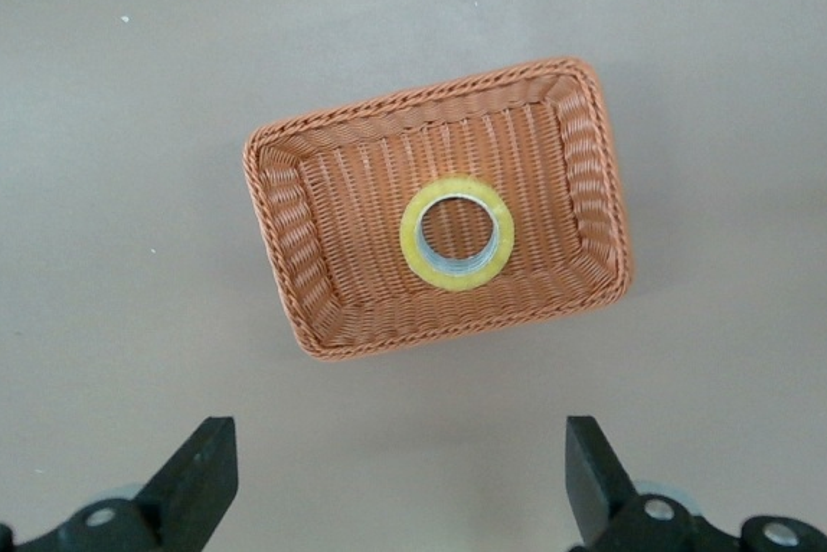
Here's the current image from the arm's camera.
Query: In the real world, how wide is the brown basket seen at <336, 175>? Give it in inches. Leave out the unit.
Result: 9.5
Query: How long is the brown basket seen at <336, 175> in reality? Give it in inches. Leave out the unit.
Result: 13.5
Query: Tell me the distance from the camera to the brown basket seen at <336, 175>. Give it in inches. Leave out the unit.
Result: 23.1
